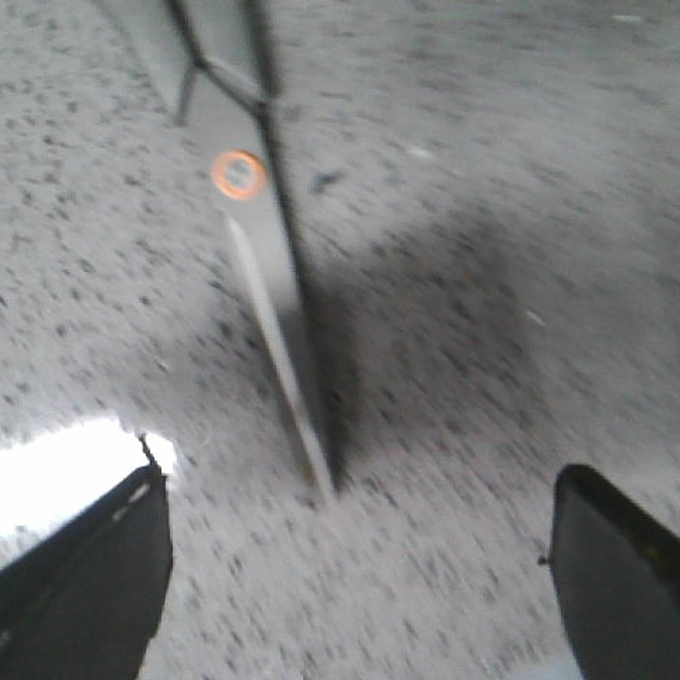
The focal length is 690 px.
wrist image vertical delta from the tool axis to the scissors seen at column 200, row 53 (mm; positive means up)	73
TCP lateral offset to the scissors seen at column 200, row 53 (mm; use signs: + is left)	38
the scissors seen at column 200, row 53 offset from fingertips along pointing direction (mm)	72
